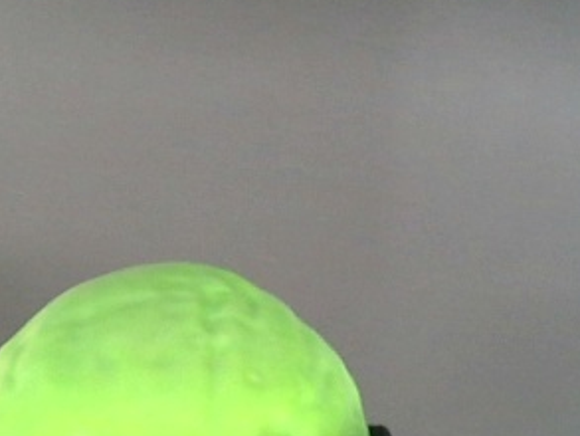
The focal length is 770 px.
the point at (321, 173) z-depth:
19.4 inches
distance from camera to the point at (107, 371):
4.5 inches
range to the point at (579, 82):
19.6 inches
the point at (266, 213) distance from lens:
19.4 inches
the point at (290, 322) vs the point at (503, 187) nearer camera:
the point at (290, 322)
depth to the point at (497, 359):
20.5 inches
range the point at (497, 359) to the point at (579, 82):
7.3 inches
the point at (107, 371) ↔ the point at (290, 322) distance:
1.3 inches
